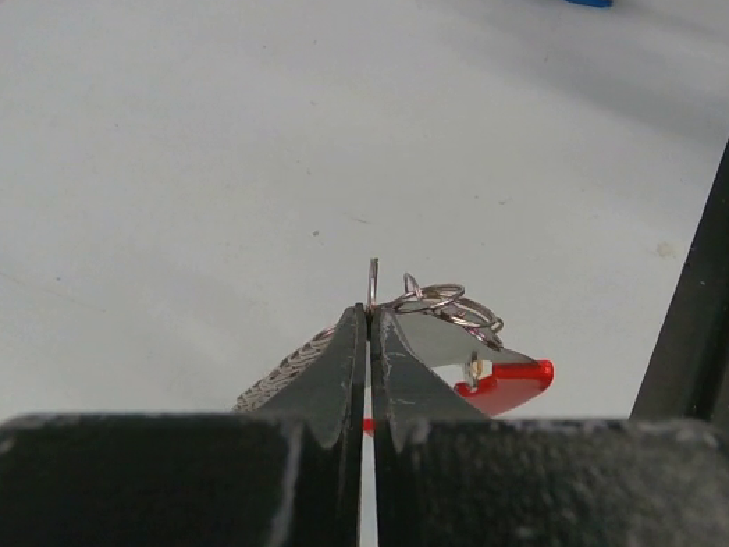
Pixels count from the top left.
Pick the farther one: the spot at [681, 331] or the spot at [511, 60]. The spot at [511, 60]
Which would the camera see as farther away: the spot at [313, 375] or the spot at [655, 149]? The spot at [655, 149]
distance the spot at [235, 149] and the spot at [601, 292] Approx. 310 millimeters
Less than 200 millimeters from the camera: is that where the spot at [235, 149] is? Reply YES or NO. NO
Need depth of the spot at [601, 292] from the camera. Approx. 378 millimeters
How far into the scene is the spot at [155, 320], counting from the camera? Approx. 391 millimeters
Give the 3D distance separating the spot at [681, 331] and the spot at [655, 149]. Approx. 157 millimeters
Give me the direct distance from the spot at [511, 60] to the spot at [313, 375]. Approx. 462 millimeters
